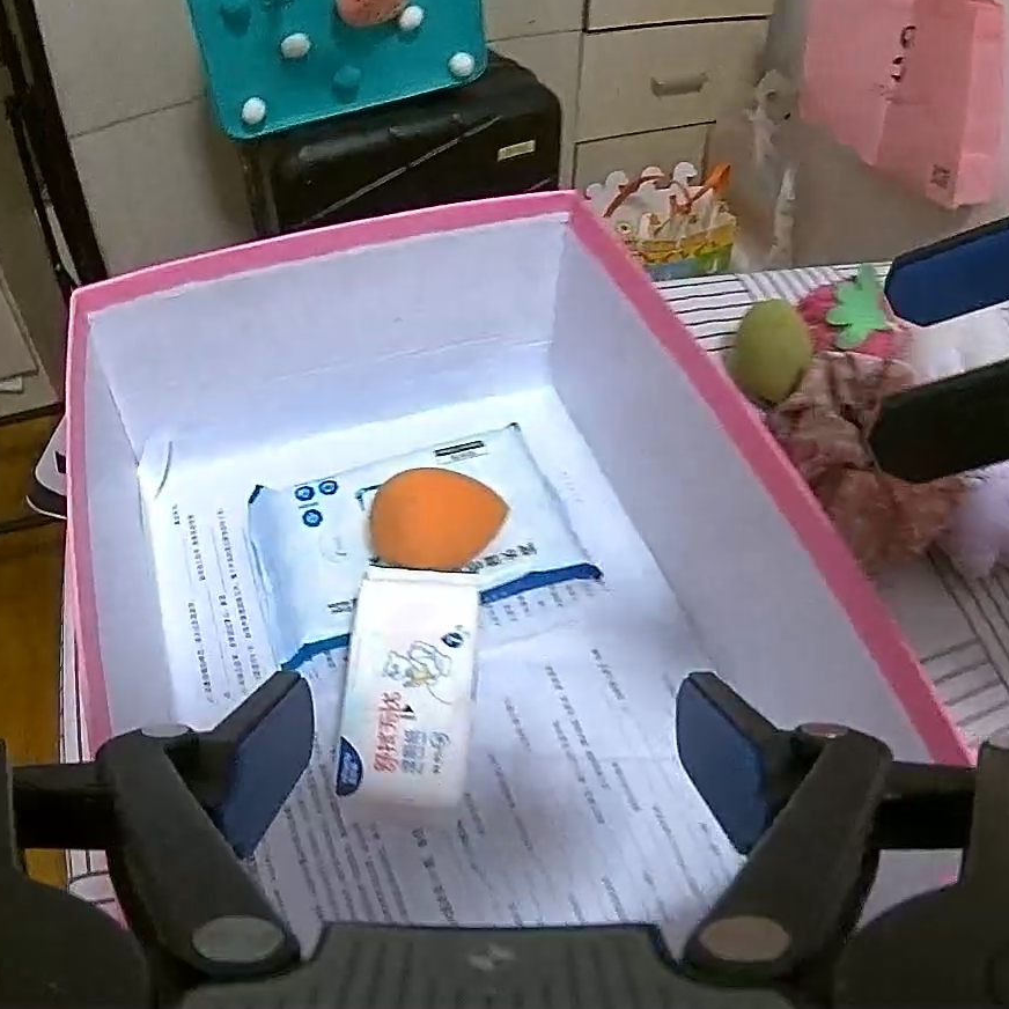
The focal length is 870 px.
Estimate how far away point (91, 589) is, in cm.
21.6
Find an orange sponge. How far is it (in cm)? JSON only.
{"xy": [433, 517], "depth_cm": 29.9}
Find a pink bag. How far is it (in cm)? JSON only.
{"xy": [903, 52], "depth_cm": 85.4}
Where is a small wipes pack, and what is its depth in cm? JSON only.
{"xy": [311, 549], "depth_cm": 31.9}
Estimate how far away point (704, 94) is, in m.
1.213
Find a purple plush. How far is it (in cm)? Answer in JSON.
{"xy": [993, 532], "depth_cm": 32.7}
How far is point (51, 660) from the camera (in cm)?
99.5
